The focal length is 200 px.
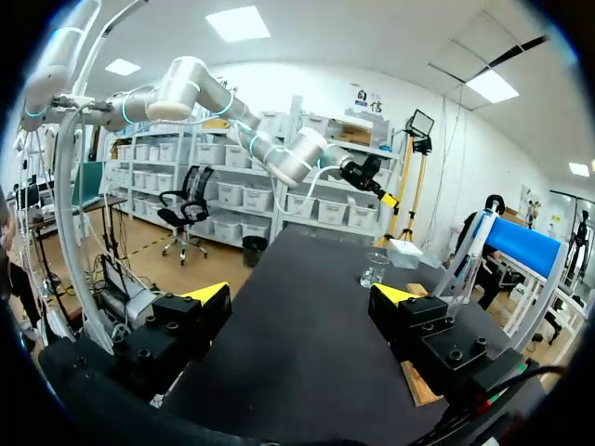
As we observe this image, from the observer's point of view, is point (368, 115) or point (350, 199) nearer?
point (350, 199)

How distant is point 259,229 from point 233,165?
0.749 metres

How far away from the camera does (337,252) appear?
695mm

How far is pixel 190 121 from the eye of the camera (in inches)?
79.61

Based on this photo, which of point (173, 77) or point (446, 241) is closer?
point (173, 77)

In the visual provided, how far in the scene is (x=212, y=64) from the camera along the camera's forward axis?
2.187m

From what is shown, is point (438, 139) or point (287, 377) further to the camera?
point (438, 139)

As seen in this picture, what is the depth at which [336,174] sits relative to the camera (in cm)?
61.2

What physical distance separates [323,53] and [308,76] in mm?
402

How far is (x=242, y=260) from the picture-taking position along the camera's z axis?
2.028 meters

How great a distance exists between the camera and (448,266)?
1.945 m

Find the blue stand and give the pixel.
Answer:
(523, 243)

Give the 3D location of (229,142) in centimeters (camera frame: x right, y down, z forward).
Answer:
(-95.9, -99.0, 235.2)

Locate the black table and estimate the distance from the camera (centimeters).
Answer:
(297,363), 23.0 centimeters

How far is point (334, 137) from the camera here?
6.033 ft

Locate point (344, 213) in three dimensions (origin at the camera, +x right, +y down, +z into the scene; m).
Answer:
(0.443, -0.040, 1.991)

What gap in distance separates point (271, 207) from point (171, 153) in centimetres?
152.9

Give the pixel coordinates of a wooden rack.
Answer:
[415, 380]

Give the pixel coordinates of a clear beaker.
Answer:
(375,270)

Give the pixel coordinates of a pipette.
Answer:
[478, 242]

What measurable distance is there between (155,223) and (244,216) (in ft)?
4.636

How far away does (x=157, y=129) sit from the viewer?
201.7 centimetres

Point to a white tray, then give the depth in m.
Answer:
[405, 253], 0.609 m
